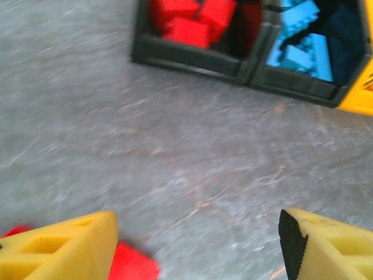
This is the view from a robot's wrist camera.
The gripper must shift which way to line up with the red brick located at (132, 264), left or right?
Left.

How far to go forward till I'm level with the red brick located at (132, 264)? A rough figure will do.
Approximately 6 centimeters.

